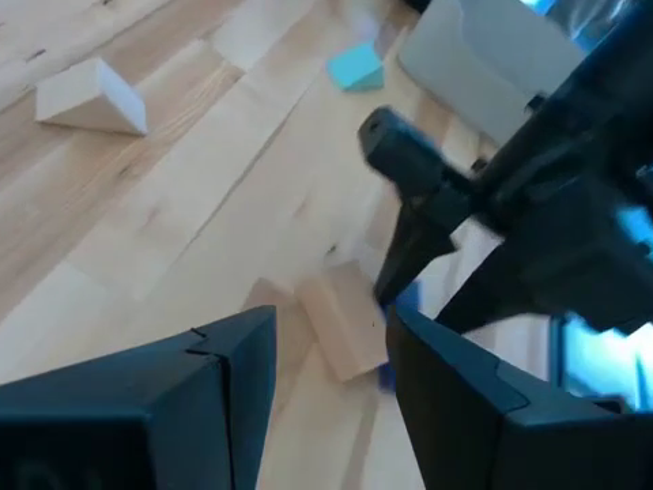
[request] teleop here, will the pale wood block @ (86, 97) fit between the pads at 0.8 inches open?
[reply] Nope.
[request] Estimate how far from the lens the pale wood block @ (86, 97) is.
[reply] Approx. 9.1 inches.
